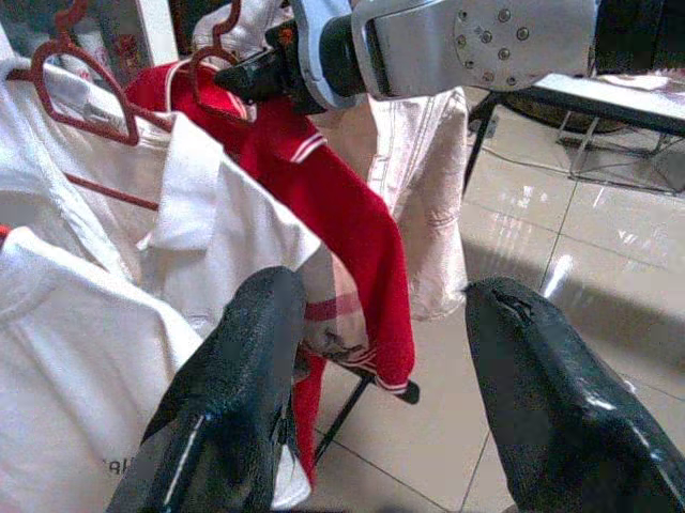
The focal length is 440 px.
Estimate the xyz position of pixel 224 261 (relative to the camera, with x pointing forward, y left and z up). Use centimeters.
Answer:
(31.3, 8.7, -0.2)

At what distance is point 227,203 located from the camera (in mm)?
291

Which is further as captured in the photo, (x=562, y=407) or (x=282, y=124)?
(x=282, y=124)

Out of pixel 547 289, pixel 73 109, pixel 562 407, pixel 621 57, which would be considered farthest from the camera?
pixel 547 289

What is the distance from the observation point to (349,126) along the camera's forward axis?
534 millimetres

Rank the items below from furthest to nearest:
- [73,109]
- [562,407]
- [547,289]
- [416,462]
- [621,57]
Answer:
[547,289], [416,462], [73,109], [621,57], [562,407]

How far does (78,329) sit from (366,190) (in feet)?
0.665

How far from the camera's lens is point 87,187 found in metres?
0.308

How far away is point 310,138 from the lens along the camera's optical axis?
11.79 inches

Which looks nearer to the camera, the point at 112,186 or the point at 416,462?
the point at 112,186

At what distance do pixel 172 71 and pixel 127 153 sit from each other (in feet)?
0.259

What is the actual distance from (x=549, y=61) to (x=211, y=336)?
20.0 cm

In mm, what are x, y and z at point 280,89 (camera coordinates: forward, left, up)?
(289, 43, 113)

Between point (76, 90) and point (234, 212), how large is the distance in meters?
0.133

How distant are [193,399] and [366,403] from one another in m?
0.950

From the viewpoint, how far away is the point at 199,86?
0.343 metres

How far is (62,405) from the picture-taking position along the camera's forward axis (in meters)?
0.255

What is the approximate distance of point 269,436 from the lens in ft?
0.237

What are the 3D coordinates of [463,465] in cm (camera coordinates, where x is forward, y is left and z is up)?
(88.6, -24.4, -42.4)

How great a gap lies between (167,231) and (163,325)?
75mm

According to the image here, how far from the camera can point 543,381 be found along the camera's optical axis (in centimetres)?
6.5

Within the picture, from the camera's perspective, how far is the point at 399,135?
0.512 metres
